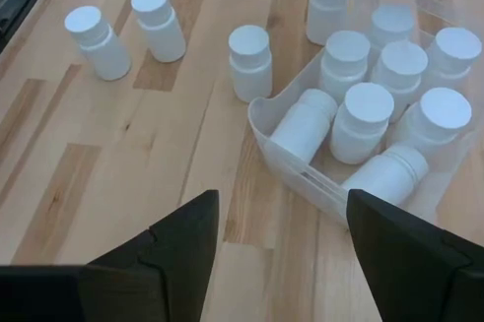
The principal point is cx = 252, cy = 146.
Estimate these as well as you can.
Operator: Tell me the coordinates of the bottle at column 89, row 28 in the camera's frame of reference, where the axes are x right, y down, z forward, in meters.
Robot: (-0.155, -0.112, 0.299)
